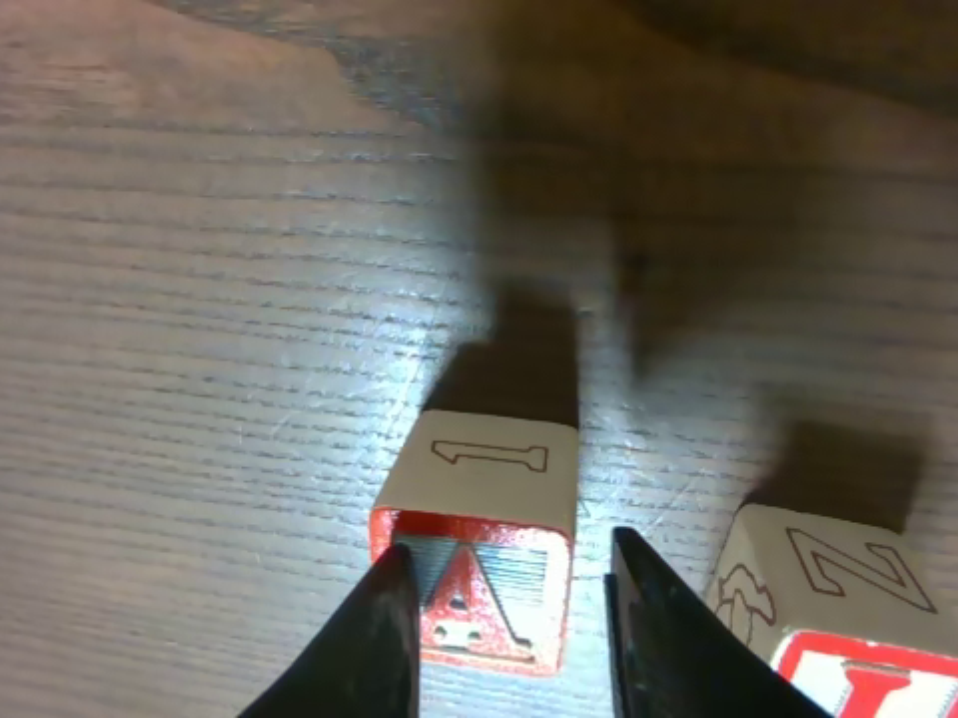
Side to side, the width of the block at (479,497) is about 1 in.
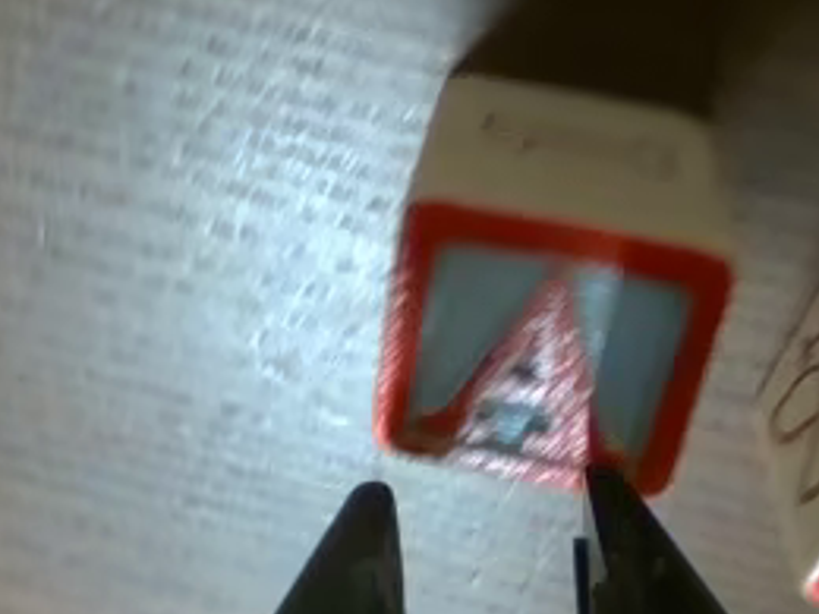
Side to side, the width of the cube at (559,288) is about 1 in.
